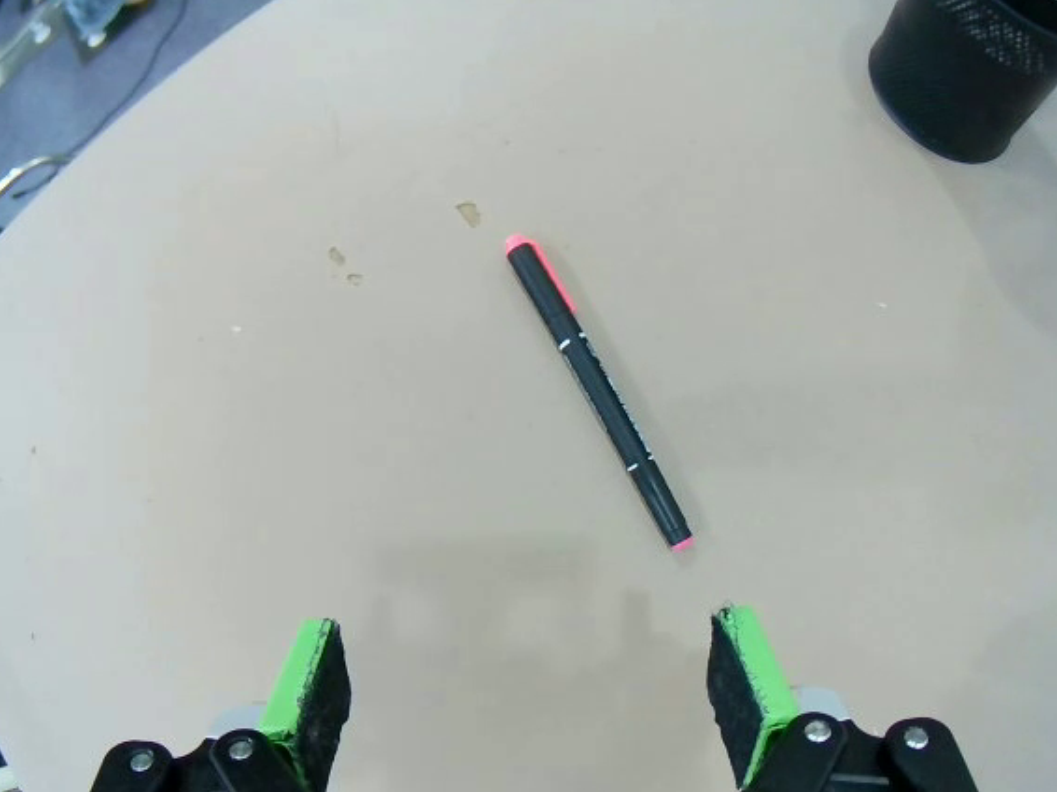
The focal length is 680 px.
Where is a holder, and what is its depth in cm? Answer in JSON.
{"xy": [990, 66], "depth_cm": 17.1}
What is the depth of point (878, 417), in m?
0.234
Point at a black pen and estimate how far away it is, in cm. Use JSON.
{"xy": [598, 389], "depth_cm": 24.5}
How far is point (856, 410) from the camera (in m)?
0.235
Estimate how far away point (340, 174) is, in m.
0.277
